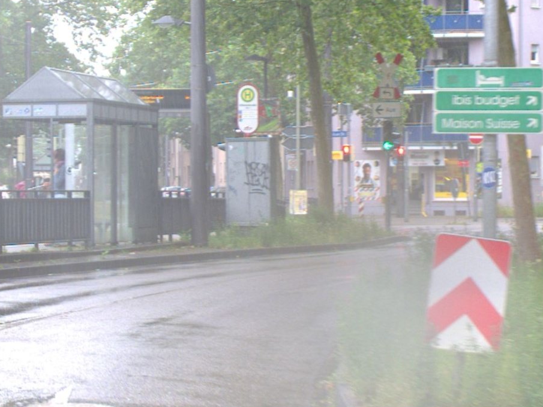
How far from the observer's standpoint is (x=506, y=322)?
44.5 feet

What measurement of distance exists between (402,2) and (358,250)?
577 centimetres

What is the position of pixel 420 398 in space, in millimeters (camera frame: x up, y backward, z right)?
(-1298, -13779, 999)

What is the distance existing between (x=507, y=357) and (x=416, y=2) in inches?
242

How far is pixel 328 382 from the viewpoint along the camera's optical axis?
1364 cm

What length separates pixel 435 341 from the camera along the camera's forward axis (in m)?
13.5

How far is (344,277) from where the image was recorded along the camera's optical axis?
44.9 ft

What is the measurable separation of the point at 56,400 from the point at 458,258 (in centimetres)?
327

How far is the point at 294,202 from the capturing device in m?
13.6

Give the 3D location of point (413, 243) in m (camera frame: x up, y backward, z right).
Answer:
(-0.26, -13.62, 0.93)

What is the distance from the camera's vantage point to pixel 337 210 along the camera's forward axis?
13.6m

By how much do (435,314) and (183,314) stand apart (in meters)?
1.66

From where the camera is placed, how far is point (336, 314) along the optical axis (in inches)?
537

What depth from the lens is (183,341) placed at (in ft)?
44.6

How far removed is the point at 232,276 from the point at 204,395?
809 mm

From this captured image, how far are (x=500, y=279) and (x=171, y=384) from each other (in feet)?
7.44

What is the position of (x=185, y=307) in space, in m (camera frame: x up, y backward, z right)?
(-0.69, -13.62, -0.57)

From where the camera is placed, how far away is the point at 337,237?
13663 millimetres
